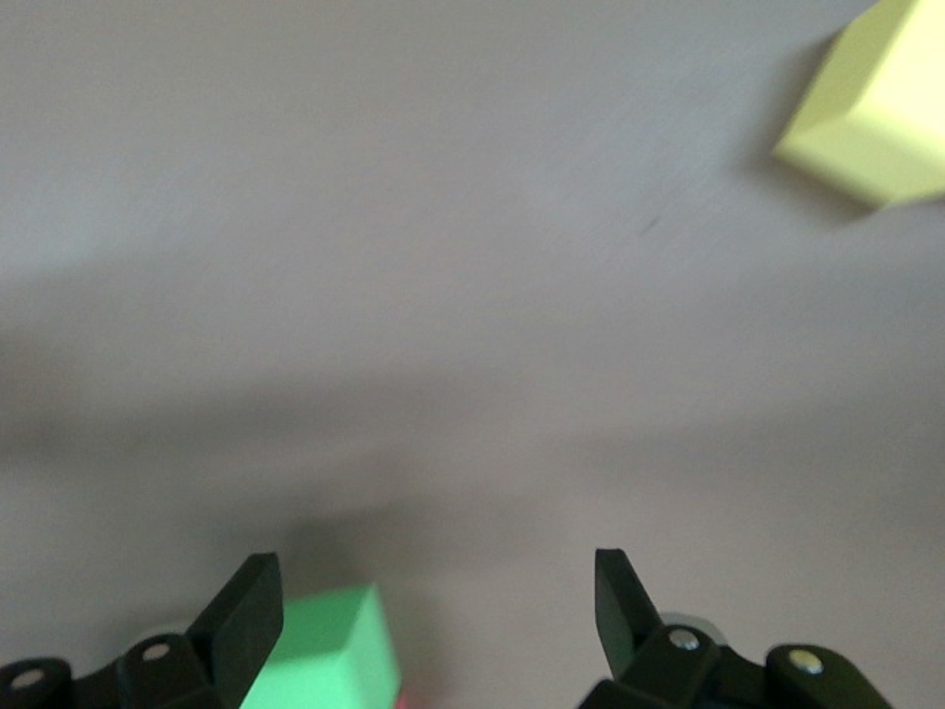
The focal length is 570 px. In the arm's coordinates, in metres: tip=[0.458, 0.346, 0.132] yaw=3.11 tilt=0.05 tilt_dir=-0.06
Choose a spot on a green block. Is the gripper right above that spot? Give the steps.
Green block: pixel (332, 660)
Going straight down, the gripper lands at: (466, 441)
Gap right in the picture ~ -0.057 m
Gap up in the picture ~ -0.086 m
Picture right, in the arm's axes = (cos(yaw), sin(yaw)) = (cos(3.11), sin(3.11)) = (-1.000, 0.032)
Picture up, in the arm's axes = (-sin(yaw), cos(yaw)) = (-0.032, -1.000)
Move = gap right * picture right + gap up * picture up = -0.057 * (-1.000, 0.032) + (-0.086) * (-0.032, -1.000) = (0.060, 0.084) m
New position = tip + move = (0.458, 0.346) + (0.060, 0.084) = (0.518, 0.430) m
Length of the move = sqrt(0.060**2 + 0.084**2) = 0.103 m
Lined up (within 0.02 m)? 0.103 >= 0.02, so no
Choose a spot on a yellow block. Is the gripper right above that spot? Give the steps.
Yellow block: pixel (867, 126)
Going straight down, the gripper lands at: (466, 441)
Gap right in the picture ~ 0.164 m
Gap up in the picture ~ 0.142 m
Picture right, in the arm's axes = (cos(yaw), sin(yaw)) = (cos(3.11), sin(3.11)) = (-1.000, 0.032)
Picture up, in the arm's axes = (-sin(yaw), cos(yaw)) = (-0.032, -1.000)
Move = gap right * picture right + gap up * picture up = 0.164 * (-1.000, 0.032) + 0.142 * (-0.032, -1.000) = (-0.169, -0.137) m
New position = tip + move = (0.458, 0.346) + (-0.169, -0.137) = (0.289, 0.209) m
Length of the move = sqrt((-0.169)**2 + (-0.137)**2) = 0.218 m
Lined up (within 0.02 m)? 0.218 >= 0.02, so no
